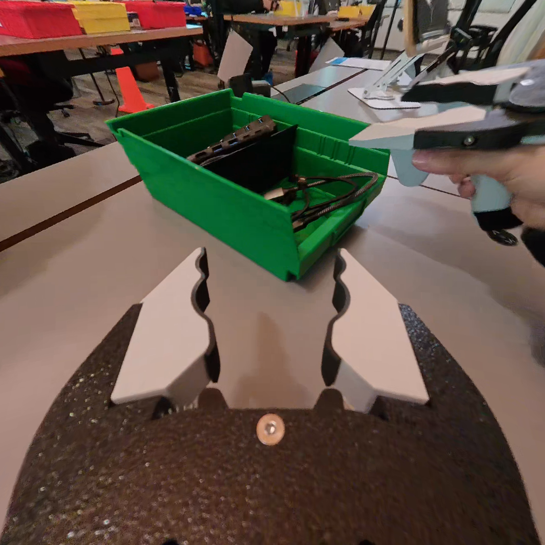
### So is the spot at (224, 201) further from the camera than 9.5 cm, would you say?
yep

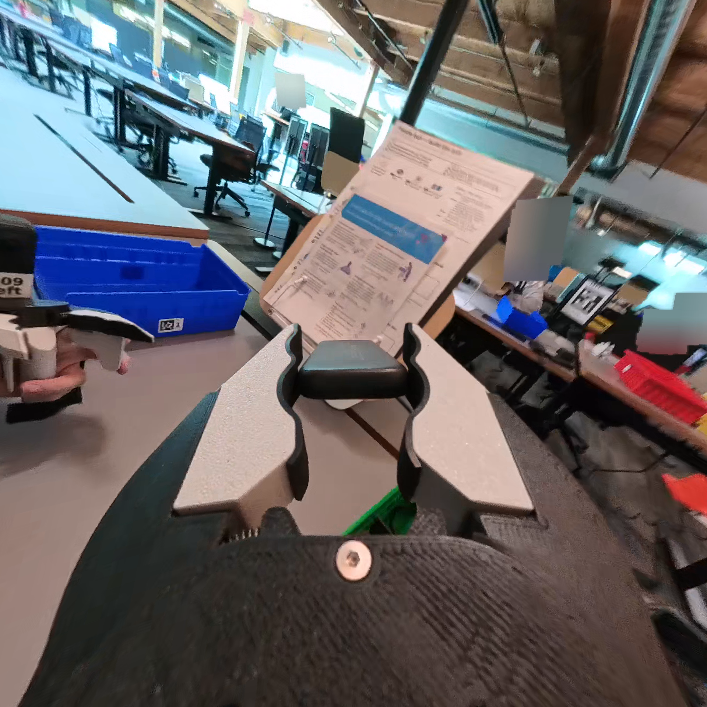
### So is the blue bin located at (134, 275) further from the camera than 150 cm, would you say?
nope

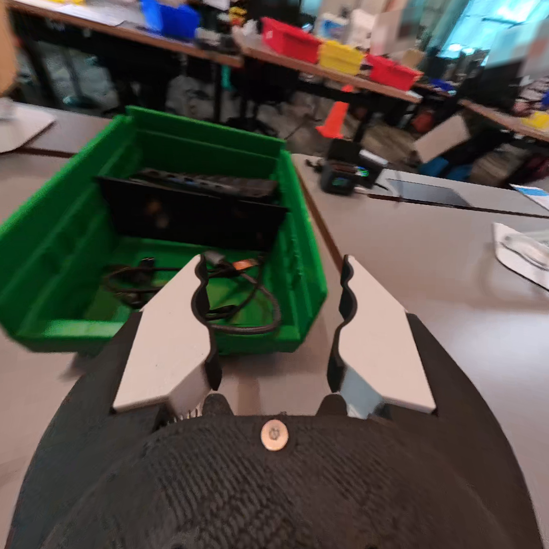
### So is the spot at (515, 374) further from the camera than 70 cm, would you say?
nope

